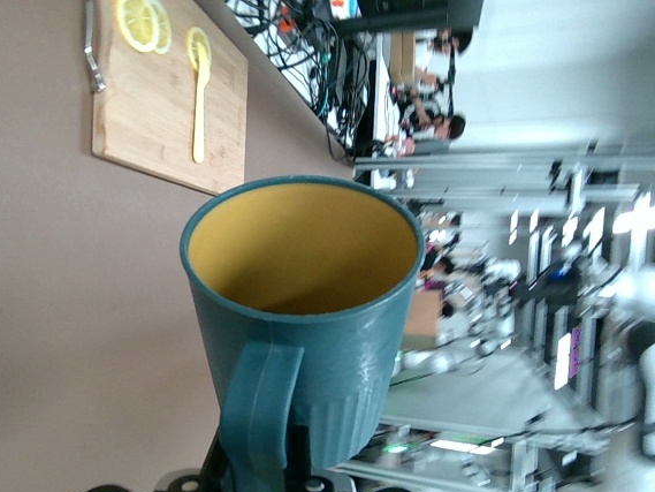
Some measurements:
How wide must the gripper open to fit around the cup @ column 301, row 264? 65 mm.
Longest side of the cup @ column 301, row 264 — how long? 108 mm.
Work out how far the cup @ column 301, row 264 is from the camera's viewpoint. 188 mm.
